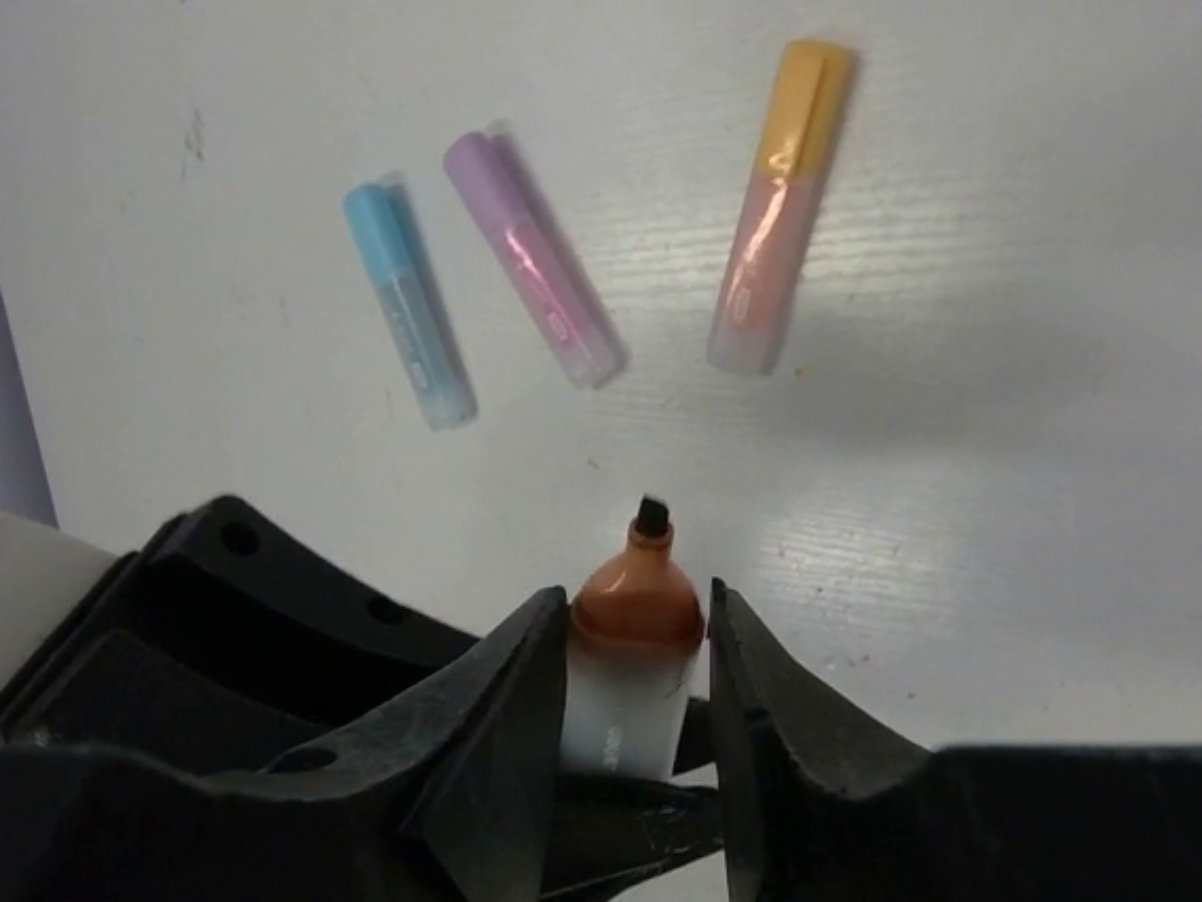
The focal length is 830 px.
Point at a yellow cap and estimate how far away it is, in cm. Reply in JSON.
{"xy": [808, 89], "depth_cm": 27.9}
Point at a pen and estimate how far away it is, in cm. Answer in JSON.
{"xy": [377, 216], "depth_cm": 38.3}
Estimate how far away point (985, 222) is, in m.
0.278
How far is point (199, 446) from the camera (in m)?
0.520
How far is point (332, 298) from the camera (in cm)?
43.1
